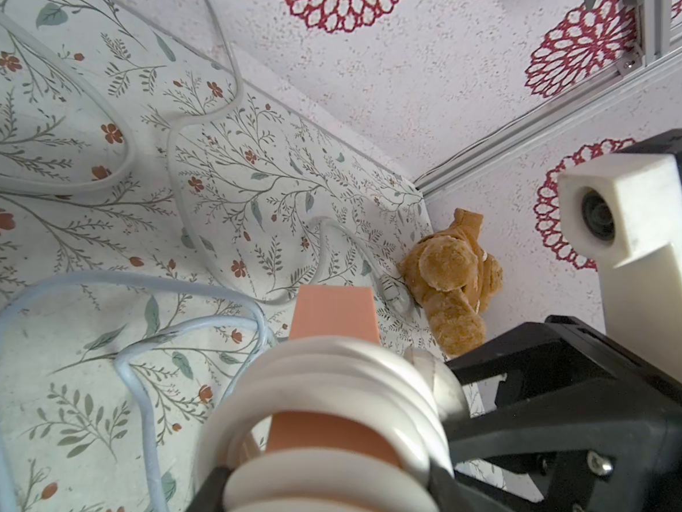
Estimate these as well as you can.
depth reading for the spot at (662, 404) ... 12 cm
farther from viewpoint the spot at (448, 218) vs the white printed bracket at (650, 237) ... the spot at (448, 218)
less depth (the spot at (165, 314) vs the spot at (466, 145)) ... the spot at (165, 314)
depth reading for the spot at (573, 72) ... 65 cm
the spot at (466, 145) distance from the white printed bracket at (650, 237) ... 69 cm
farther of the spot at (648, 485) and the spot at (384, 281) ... the spot at (384, 281)
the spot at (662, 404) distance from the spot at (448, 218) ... 72 cm
